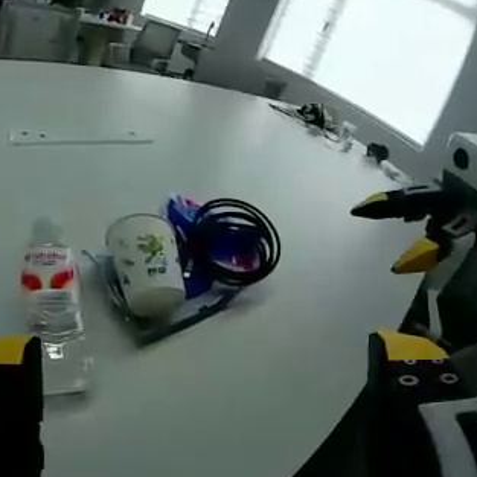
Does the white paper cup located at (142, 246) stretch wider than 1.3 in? yes
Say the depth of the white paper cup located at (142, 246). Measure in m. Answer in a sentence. Looking through the camera, the white paper cup located at (142, 246) is about 0.278 m away.
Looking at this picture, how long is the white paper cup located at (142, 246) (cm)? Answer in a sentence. Judging from the image, the white paper cup located at (142, 246) is about 9.6 cm long.
